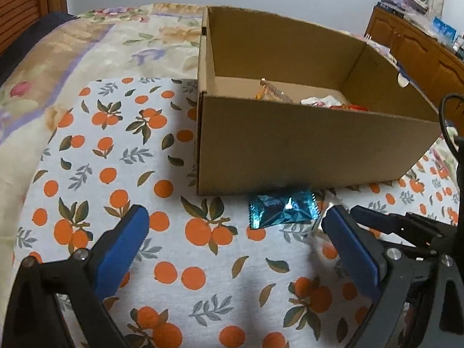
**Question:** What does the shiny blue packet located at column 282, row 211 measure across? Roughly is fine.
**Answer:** 3 cm

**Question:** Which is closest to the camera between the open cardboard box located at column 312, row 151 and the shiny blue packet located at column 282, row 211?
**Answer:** The open cardboard box

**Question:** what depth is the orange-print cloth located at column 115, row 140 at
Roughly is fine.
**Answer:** 24 cm

